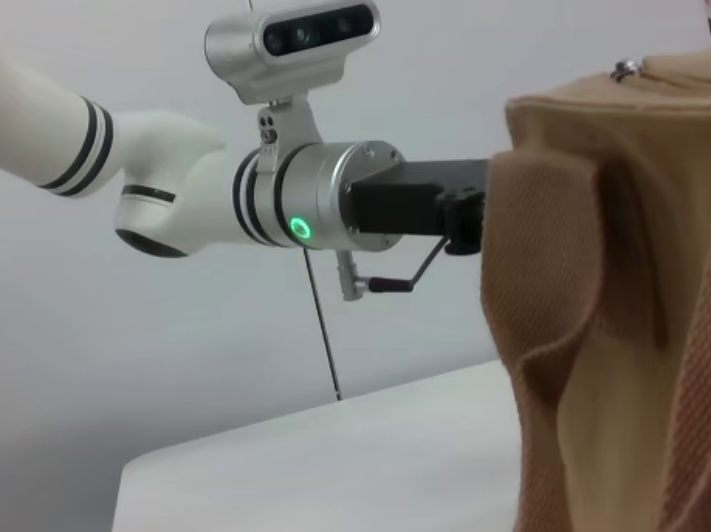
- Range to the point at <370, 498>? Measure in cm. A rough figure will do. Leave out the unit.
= 59
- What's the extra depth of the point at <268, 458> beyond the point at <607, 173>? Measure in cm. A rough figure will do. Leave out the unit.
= 42
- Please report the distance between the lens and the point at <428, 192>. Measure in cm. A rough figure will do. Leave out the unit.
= 43
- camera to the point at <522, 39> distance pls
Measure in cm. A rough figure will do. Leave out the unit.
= 81
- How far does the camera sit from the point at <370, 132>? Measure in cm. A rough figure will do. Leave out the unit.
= 80
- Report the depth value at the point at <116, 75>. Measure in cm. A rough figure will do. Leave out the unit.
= 75
